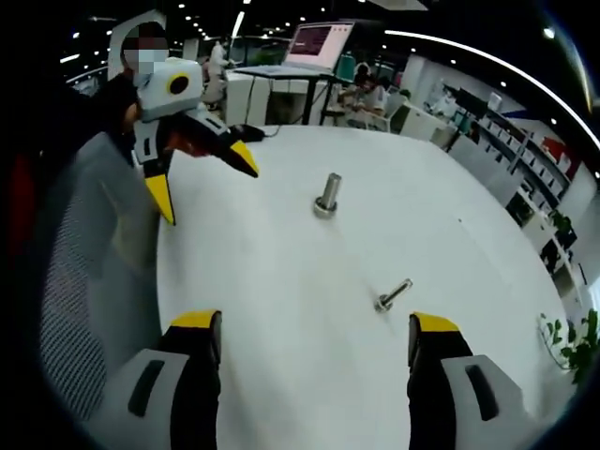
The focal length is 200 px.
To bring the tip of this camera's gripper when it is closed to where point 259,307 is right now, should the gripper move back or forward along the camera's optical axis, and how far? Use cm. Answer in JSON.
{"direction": "forward", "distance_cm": 6.2}

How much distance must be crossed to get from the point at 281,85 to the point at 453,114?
129.25 inches

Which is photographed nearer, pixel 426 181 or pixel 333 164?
pixel 333 164

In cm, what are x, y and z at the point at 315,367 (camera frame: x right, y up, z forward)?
(0.8, -13.0, 15.6)

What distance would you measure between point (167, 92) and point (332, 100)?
2169mm

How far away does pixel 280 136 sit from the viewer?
47.9cm

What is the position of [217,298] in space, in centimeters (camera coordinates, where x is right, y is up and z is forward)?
(-9.3, -7.2, 18.5)

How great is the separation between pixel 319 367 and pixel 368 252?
0.17 m

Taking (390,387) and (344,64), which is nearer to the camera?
(390,387)

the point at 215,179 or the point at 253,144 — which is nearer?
the point at 215,179

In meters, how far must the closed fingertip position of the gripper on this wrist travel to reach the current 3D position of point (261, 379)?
0.09

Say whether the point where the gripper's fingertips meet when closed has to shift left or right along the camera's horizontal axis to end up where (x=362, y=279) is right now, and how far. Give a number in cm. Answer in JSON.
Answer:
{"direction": "right", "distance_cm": 6.4}

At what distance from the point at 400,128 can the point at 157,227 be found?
3.67m

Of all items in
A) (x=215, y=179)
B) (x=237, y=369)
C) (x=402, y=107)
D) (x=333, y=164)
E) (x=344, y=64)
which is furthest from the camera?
(x=402, y=107)

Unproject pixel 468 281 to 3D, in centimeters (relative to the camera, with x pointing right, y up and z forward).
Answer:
(28.3, -9.2, 25.6)

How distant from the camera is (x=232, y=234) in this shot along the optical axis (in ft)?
0.80

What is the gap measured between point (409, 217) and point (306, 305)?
0.857 feet

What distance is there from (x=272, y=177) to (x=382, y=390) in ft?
1.16

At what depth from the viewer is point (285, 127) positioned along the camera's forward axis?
530mm

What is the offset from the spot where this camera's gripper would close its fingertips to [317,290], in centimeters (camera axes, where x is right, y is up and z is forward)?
(0.7, -0.6, 8.8)

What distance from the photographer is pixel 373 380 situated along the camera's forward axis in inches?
5.89

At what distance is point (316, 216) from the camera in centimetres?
29.4

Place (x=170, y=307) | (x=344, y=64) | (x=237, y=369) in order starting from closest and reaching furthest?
(x=237, y=369) < (x=170, y=307) < (x=344, y=64)

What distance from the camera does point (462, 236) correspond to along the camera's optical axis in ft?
1.11

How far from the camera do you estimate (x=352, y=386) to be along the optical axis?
144 mm

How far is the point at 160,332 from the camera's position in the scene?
0.470 feet

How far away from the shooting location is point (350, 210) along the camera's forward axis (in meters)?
0.32
